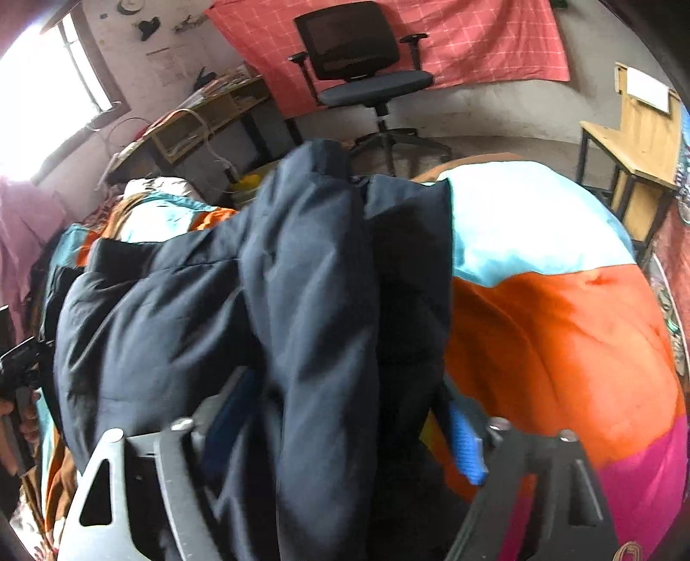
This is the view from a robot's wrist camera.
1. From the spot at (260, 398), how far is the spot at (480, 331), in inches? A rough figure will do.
They're about 7 in apart.
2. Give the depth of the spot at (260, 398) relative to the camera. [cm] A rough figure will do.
That's 11 cm.
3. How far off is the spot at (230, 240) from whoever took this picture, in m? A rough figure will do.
Around 0.18 m.
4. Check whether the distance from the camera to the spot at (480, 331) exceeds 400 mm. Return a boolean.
False
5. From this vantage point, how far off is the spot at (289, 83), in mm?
Roughly 1122 mm.
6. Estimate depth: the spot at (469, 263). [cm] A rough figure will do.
Approximately 23 cm.
